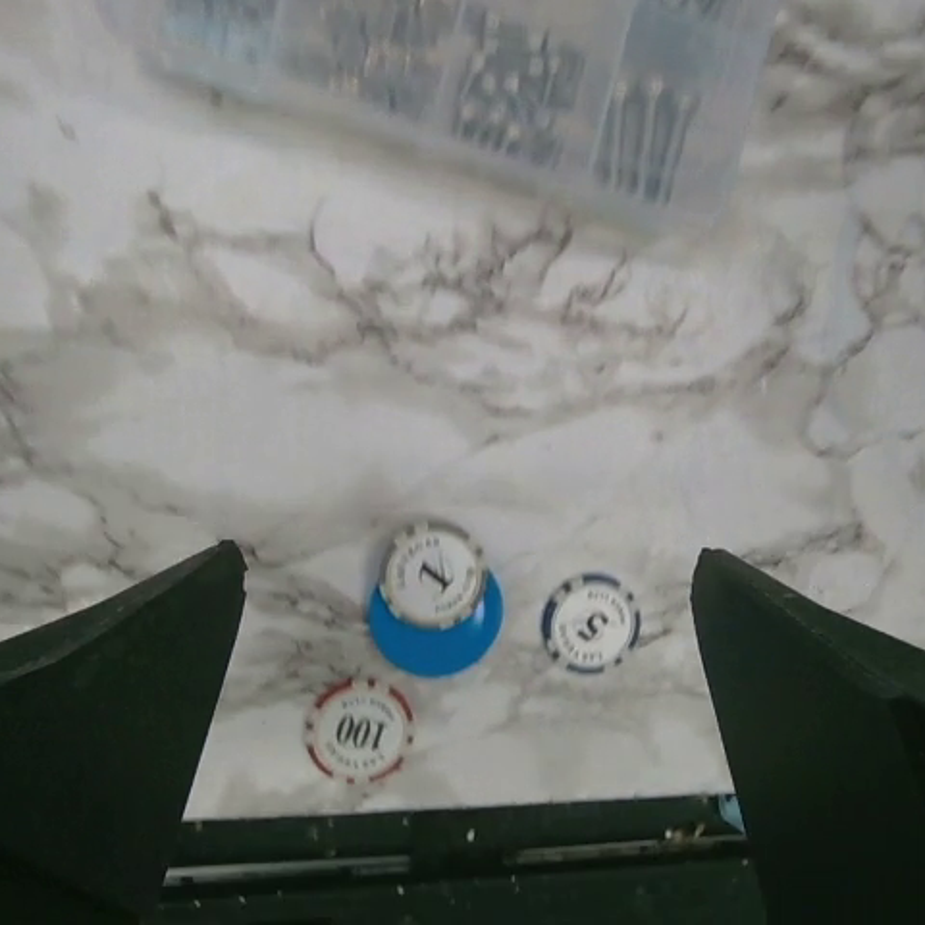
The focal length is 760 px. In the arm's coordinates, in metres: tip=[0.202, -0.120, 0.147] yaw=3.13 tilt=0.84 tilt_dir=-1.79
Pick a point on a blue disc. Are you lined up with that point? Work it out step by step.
Blue disc: at (438, 638)
Going straight down, the gripper lands at: (398, 503)
Gap right in the picture ≈ 0.014 m
Gap up in the picture ≈ -0.051 m
Picture right, in the arm's axes = (cos(yaw), sin(yaw)) = (cos(3.13), sin(3.13)) = (-1.000, 0.012)
Picture up, in the arm's axes = (-sin(yaw), cos(yaw)) = (-0.012, -1.000)
Move = gap right × picture right + gap up × picture up = 0.014 × (-1.000, 0.012) + (-0.051) × (-0.012, -1.000) = (-0.013, 0.051) m
Target = tip + move = (0.202, -0.120) + (-0.013, 0.051) = (0.189, -0.069) m
Length of the move = √((-0.013)² + 0.051²) = 0.053 m
Lined up (within 0.02 m)? 0.053 ≥ 0.02, so no
